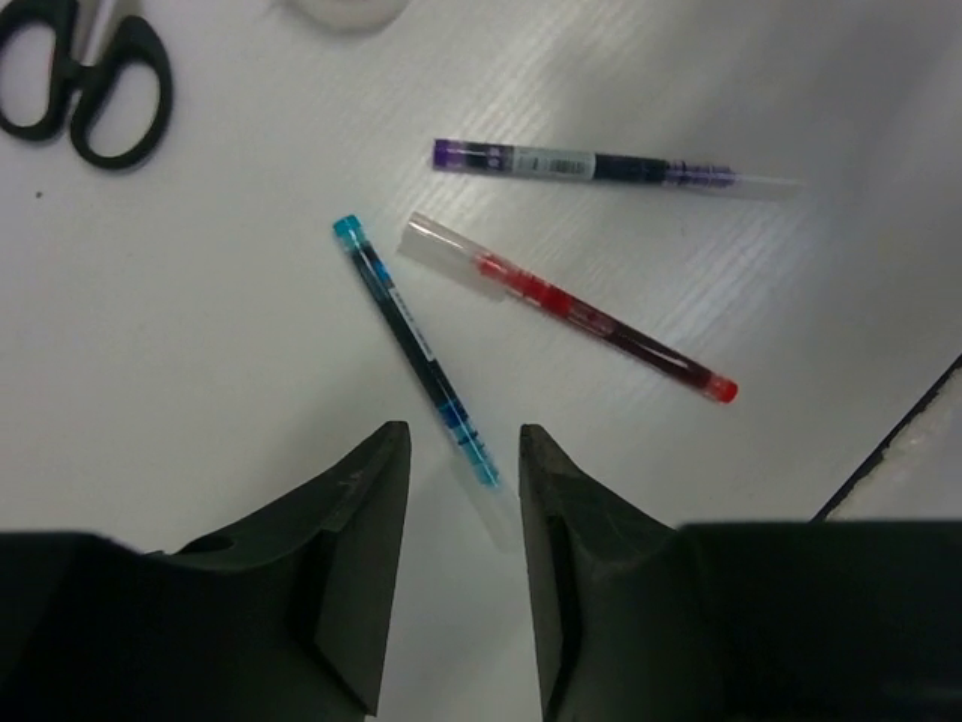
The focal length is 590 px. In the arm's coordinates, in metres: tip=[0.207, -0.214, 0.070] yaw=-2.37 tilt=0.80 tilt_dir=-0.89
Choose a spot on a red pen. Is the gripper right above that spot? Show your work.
Red pen: pixel (432, 244)
Going straight down, the gripper lands at: (453, 397)
Error right in the picture ≈ -0.006 m
Error up in the picture ≈ 0.056 m
Picture right, in the arm's axes = (cos(yaw), sin(yaw)) = (cos(-2.37), sin(-2.37)) = (-0.717, -0.697)
Picture up, in the arm's axes = (-sin(yaw), cos(yaw)) = (0.697, -0.717)
Move = error right × picture right + error up × picture up = -0.006 × (-0.717, -0.697) + 0.056 × (0.697, -0.717) = (0.043, -0.036) m
New position = tip + move = (0.207, -0.214) + (0.043, -0.036) = (0.250, -0.250) m
Distance to move = √(0.043² + (-0.036)²) = 0.056 m
Lined up (within 0.02 m)? 0.056 ≥ 0.02, so no
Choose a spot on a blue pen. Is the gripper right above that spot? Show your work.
Blue pen: pixel (349, 232)
Going straight down, the gripper lands at: (453, 397)
Error right in the picture ≈ -0.035 m
Error up in the picture ≈ 0.060 m
Picture right, in the arm's axes = (cos(yaw), sin(yaw)) = (cos(-2.37), sin(-2.37)) = (-0.717, -0.697)
Picture up, in the arm's axes = (-sin(yaw), cos(yaw)) = (0.697, -0.717)
Move = error right × picture right + error up × picture up = -0.035 × (-0.717, -0.697) + 0.060 × (0.697, -0.717) = (0.067, -0.019) m
New position = tip + move = (0.207, -0.214) + (0.067, -0.019) = (0.274, -0.233) m
Distance to move = √(0.067² + (-0.019)²) = 0.070 m
Lined up (within 0.02 m)? 0.070 ≥ 0.02, so no
